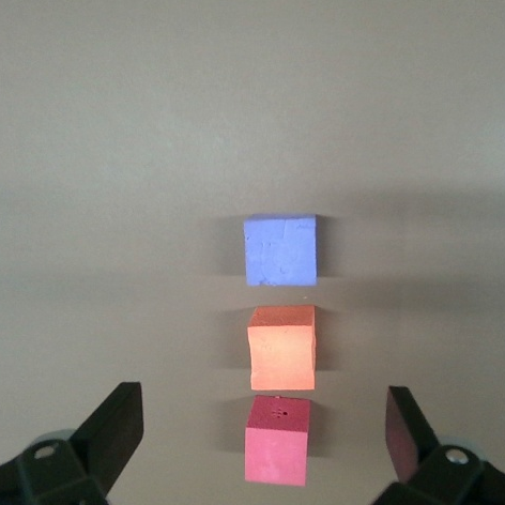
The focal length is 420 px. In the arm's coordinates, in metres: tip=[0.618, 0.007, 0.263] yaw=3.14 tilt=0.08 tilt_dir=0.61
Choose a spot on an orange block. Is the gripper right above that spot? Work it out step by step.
Orange block: at (281, 336)
Going straight down, the gripper lands at: (298, 278)
Gap right in the image ≈ -0.013 m
Gap up in the image ≈ -0.042 m
Image right, in the arm's axes = (cos(yaw), sin(yaw)) = (cos(3.14), sin(3.14)) = (-1.000, 0.002)
Image up, in the arm's axes = (-sin(yaw), cos(yaw)) = (-0.002, -1.000)
Move = gap right × image right + gap up × image up = -0.013 × (-1.000, 0.002) + (-0.042) × (-0.002, -1.000) = (0.013, 0.042) m
Target = tip + move = (0.618, 0.007) + (0.013, 0.042) = (0.631, 0.049) m
Length of the move = √(0.013² + 0.042²) = 0.044 m
Lined up (within 0.02 m)? 0.044 ≥ 0.02, so no
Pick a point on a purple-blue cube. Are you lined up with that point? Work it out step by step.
Purple-blue cube: at (279, 240)
Going straight down, the gripper lands at: (298, 278)
Gap right in the image ≈ -0.013 m
Gap up in the image ≈ 0.046 m
Image right, in the arm's axes = (cos(yaw), sin(yaw)) = (cos(3.14), sin(3.14)) = (-1.000, 0.002)
Image up, in the arm's axes = (-sin(yaw), cos(yaw)) = (-0.002, -1.000)
Move = gap right × image right + gap up × image up = -0.013 × (-1.000, 0.002) + 0.046 × (-0.002, -1.000) = (0.013, -0.046) m
Target = tip + move = (0.618, 0.007) + (0.013, -0.046) = (0.631, -0.039) m
Length of the move = √(0.013² + (-0.046)²) = 0.048 m
Lined up (within 0.02 m)? 0.048 ≥ 0.02, so no
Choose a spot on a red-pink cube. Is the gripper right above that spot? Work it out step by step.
Red-pink cube: at (277, 430)
Going straight down, the gripper lands at: (298, 278)
Gap right in the image ≈ -0.020 m
Gap up in the image ≈ -0.138 m
Image right, in the arm's axes = (cos(yaw), sin(yaw)) = (cos(3.14), sin(3.14)) = (-1.000, 0.002)
Image up, in the arm's axes = (-sin(yaw), cos(yaw)) = (-0.002, -1.000)
Move = gap right × image right + gap up × image up = -0.020 × (-1.000, 0.002) + (-0.138) × (-0.002, -1.000) = (0.020, 0.138) m
Target = tip + move = (0.618, 0.007) + (0.020, 0.138) = (0.638, 0.145) m
Length of the move = √(0.020² + 0.138²) = 0.139 m
Lined up (within 0.02 m)? 0.139 ≥ 0.02, so no
